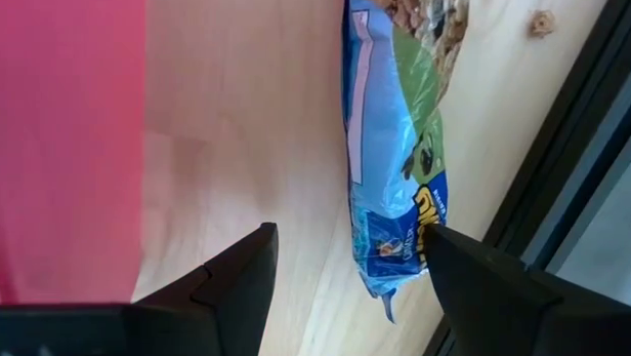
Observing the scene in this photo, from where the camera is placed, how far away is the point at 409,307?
14.5 centimetres

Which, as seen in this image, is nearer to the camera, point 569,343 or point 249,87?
point 569,343

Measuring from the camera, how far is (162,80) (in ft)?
0.31

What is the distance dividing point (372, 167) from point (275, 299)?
0.07m

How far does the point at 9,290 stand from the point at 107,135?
7.0 centimetres

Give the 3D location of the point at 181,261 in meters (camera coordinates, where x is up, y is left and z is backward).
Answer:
(-0.030, 0.049, -0.120)

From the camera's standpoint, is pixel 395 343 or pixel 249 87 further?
pixel 395 343

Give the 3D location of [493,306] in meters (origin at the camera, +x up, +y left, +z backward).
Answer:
(-0.028, -0.038, -0.070)

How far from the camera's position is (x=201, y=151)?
10.5cm

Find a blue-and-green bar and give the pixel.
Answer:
[394,156]

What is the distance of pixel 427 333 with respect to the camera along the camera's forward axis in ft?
0.50

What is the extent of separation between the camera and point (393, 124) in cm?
8.5

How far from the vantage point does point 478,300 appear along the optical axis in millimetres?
76

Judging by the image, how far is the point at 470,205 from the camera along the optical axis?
0.13m

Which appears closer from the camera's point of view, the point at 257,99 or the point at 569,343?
the point at 569,343

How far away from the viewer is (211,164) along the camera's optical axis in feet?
0.35

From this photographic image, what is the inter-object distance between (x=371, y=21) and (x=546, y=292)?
0.07 m

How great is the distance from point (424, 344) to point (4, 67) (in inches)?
7.32
